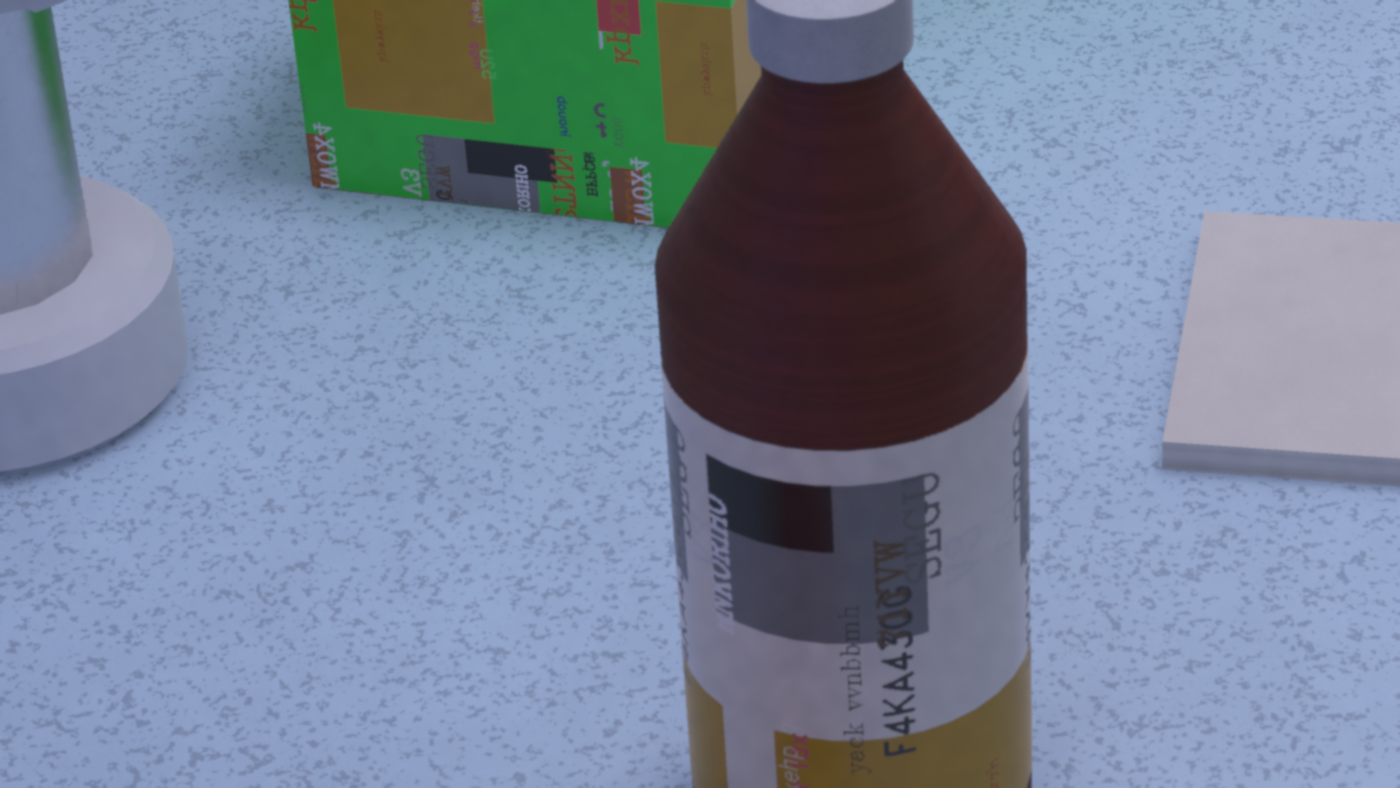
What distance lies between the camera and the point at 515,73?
0.996 metres

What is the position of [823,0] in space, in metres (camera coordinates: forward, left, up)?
(0.701, -0.022, 0.070)

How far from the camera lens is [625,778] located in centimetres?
83.3

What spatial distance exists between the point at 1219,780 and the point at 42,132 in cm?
31.0

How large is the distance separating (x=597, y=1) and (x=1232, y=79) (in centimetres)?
18.6

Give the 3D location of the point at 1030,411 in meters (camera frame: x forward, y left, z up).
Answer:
(0.935, -0.078, -0.004)

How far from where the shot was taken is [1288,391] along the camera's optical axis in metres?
0.922

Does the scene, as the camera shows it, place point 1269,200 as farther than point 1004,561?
Yes

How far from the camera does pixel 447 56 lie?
3.278 feet

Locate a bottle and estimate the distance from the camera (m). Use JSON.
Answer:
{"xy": [848, 429], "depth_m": 0.721}

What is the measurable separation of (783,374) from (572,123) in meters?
0.294

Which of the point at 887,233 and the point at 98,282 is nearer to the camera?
the point at 887,233

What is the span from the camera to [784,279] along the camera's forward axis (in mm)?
713

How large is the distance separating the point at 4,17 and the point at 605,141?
172 millimetres

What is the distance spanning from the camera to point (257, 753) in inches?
33.32

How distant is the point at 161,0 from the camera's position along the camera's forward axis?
1125 millimetres

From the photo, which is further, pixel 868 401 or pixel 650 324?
pixel 650 324

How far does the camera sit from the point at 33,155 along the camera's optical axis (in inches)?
36.02
